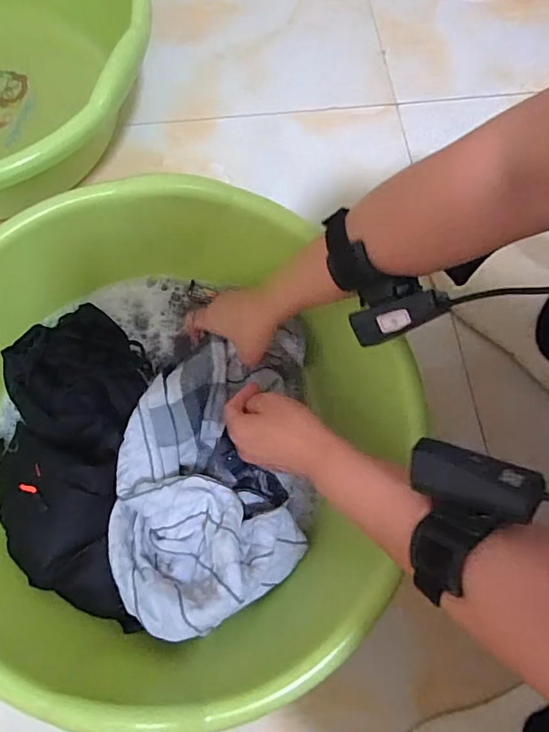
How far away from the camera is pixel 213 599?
0.41 m

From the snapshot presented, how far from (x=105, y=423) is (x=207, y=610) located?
19.6cm

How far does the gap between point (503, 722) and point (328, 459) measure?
0.34 metres

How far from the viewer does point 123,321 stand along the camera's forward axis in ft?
1.78

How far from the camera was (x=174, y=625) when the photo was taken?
403 millimetres

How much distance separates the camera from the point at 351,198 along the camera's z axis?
27.34 inches

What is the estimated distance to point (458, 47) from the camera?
739mm

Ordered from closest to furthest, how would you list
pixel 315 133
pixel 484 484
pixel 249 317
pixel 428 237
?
pixel 484 484 → pixel 428 237 → pixel 249 317 → pixel 315 133

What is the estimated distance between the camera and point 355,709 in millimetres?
560

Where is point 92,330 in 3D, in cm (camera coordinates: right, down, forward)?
(-21.0, -4.2, 51.1)

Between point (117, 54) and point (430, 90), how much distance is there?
465 millimetres

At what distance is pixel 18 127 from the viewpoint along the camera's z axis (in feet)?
1.88

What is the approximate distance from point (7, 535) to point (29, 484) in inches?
2.07

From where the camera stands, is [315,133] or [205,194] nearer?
[205,194]

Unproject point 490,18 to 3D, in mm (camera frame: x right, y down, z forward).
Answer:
(305, -519, 761)

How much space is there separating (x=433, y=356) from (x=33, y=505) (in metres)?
0.49

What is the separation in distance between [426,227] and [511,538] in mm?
204

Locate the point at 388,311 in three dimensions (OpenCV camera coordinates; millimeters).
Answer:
(80, -44, 391)

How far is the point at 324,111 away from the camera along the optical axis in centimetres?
67.8

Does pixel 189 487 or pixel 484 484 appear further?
pixel 189 487

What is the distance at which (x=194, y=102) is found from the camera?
2.148 ft

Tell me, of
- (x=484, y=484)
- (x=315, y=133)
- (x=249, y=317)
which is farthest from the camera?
(x=315, y=133)

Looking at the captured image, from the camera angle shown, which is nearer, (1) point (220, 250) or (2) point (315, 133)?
(1) point (220, 250)
